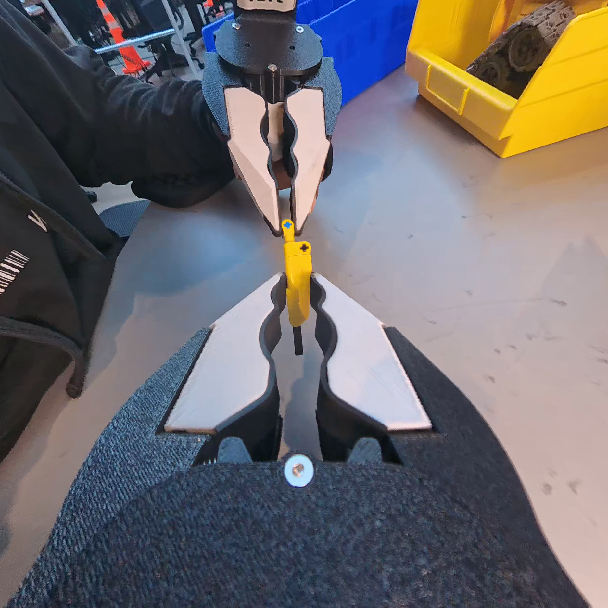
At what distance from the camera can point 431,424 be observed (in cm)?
6.5

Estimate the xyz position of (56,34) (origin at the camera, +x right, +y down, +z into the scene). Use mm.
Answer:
(-2397, -2610, 2475)

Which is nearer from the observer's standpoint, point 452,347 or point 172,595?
point 172,595

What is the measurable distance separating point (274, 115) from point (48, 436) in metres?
0.294

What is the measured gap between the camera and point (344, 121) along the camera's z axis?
0.361 meters

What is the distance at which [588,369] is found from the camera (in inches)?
6.08

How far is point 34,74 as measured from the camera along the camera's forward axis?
24.2 centimetres

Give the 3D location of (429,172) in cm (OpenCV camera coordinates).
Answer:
(13.2, -13.9, 27.2)

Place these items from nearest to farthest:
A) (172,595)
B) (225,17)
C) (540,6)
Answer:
(172,595) < (540,6) < (225,17)

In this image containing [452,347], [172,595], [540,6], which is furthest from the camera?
[540,6]

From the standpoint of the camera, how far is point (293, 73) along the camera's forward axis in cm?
17.3

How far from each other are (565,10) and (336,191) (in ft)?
0.798

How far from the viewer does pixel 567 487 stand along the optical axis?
130 mm

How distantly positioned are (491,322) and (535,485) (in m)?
0.092

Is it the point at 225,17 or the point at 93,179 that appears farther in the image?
the point at 225,17

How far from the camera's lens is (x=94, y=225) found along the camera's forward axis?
0.905 feet

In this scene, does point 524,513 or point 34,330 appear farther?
point 34,330

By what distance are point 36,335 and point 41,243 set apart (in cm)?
7.3

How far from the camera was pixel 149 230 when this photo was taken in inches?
12.35

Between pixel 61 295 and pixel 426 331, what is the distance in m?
0.283

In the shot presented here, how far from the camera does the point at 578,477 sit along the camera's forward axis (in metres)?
0.131

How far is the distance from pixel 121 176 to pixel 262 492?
422 millimetres

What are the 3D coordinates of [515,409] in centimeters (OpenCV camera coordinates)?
(12.1, 6.0, 15.1)
